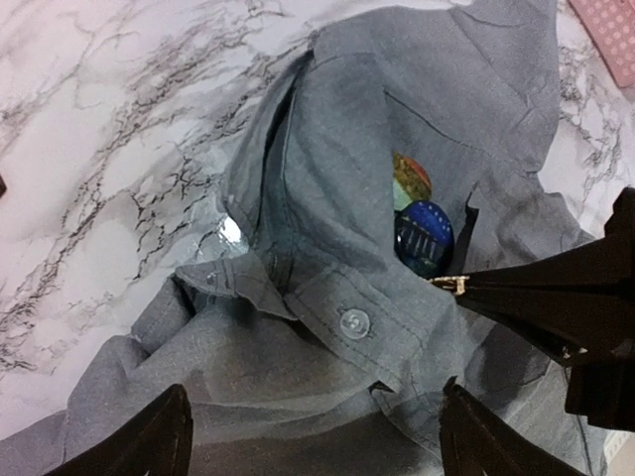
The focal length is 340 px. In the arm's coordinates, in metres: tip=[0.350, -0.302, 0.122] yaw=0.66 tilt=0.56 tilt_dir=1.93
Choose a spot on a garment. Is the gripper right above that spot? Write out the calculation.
Garment: pixel (312, 351)
Going straight down, the gripper lands at: (299, 372)
Error right in the picture ≈ 0.005 m
Error up in the picture ≈ 0.009 m
Picture right, in the arm's axes = (cos(yaw), sin(yaw)) = (cos(0.66), sin(0.66)) = (0.790, 0.613)
Picture up, in the arm's axes = (-sin(yaw), cos(yaw)) = (-0.613, 0.790)
Move = error right × picture right + error up × picture up = 0.005 × (0.790, 0.613) + 0.009 × (-0.613, 0.790) = (-0.002, 0.010) m
New position = tip + move = (0.350, -0.302) + (-0.002, 0.010) = (0.348, -0.292) m
Distance to move = √((-0.002)² + 0.010²) = 0.010 m
Lined up (within 0.02 m)? 0.010 < 0.02, so yes
